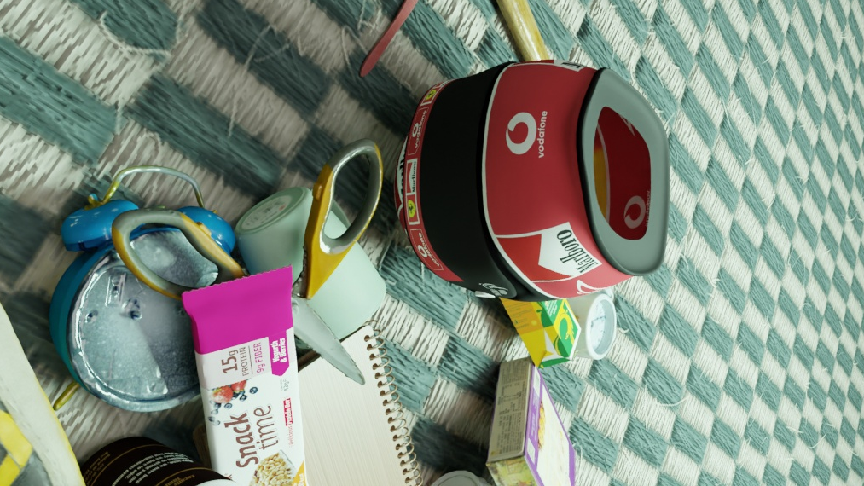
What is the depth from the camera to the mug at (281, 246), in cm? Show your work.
Edge pixels: (247, 210), (380, 307)
Physical span across the view ≈ 12.9 cm
Apparent span = √((380 − 247)² + (307 − 210)²) = 165 px
Focal length ≈ 780 px
Depth = focal length × physical span ÷ apparent span = 780 × 12.9 ÷ 165 = 61.0 cm
